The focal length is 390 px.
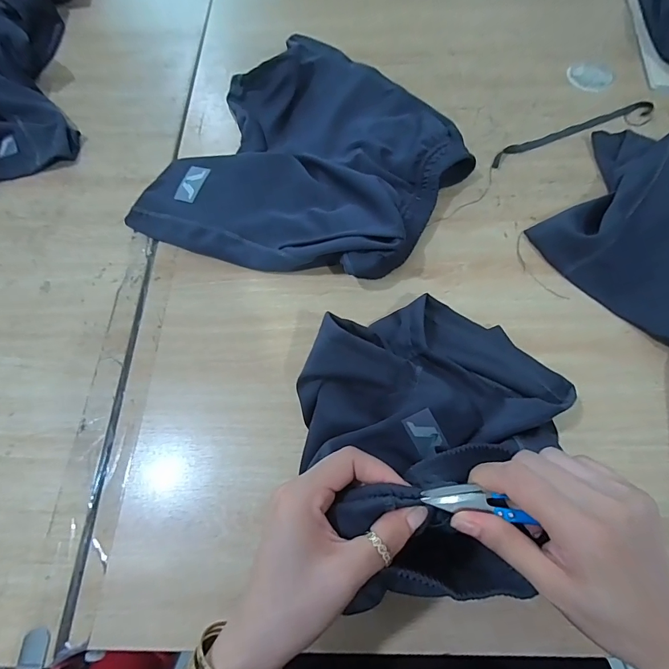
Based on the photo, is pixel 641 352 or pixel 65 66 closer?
pixel 641 352

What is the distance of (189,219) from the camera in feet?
1.56

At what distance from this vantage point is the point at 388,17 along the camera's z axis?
0.61 m

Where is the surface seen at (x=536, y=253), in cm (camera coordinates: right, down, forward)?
(23.6, -9.5, 45.9)

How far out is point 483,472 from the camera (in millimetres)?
228

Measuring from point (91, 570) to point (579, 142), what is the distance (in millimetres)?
739

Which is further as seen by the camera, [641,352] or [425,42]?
[425,42]

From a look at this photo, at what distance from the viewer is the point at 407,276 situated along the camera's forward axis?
453mm

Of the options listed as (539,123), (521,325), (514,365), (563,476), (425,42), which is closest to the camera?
(563,476)

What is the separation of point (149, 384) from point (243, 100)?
0.42m

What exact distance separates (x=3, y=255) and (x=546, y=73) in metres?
0.79

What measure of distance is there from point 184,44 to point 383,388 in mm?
651

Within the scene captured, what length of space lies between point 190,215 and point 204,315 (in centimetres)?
13.3

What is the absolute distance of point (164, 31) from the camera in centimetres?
65.2

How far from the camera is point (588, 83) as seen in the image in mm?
571

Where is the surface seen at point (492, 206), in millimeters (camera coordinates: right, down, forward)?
(197, -160, 492)

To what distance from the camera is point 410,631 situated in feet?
1.05

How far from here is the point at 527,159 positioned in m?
0.52

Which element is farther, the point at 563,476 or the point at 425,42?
the point at 425,42

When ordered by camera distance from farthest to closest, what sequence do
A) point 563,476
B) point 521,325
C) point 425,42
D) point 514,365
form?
point 425,42
point 521,325
point 514,365
point 563,476

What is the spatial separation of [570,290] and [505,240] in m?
0.09

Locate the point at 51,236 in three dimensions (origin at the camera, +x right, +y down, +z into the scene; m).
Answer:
(-0.352, -0.122, 0.489)

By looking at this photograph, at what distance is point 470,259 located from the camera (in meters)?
0.46
